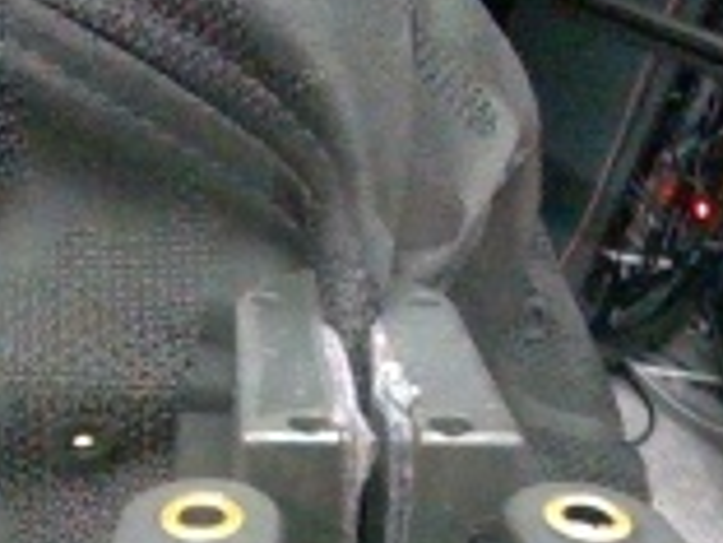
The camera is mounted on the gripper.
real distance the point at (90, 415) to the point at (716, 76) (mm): 1112
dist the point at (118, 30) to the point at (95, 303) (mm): 30
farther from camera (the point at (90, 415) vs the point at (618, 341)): point at (618, 341)
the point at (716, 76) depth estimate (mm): 1117
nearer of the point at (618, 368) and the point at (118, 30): point at (118, 30)
